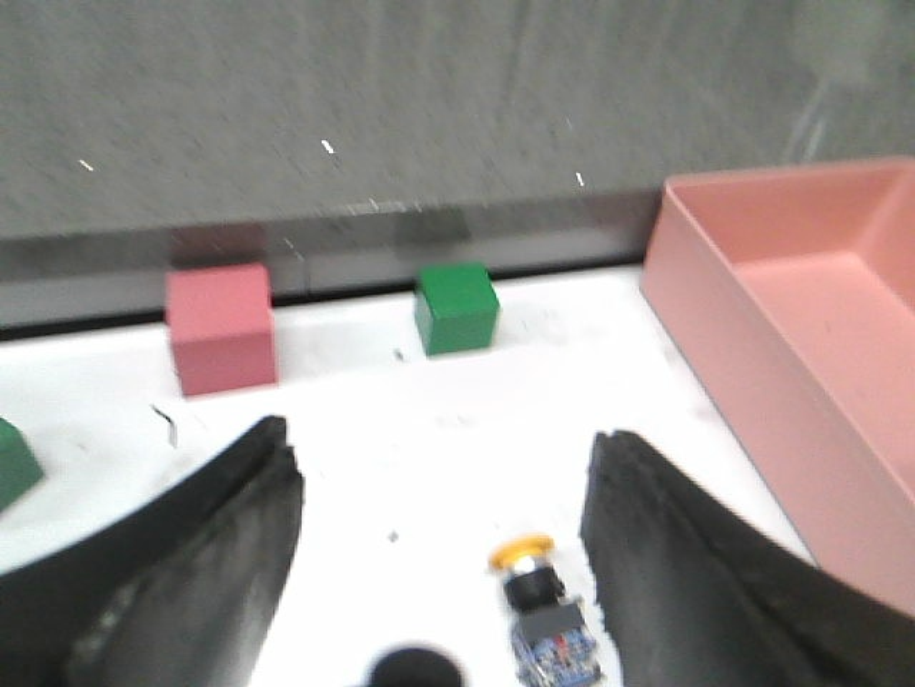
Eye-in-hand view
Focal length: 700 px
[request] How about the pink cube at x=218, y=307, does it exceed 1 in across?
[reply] yes
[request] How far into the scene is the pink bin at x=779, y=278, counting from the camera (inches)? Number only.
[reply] 23.6
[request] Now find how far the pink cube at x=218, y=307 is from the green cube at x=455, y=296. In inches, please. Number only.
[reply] 6.1
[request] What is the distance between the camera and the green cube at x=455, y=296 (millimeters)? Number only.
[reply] 483
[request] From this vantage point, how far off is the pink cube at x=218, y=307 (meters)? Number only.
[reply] 0.438
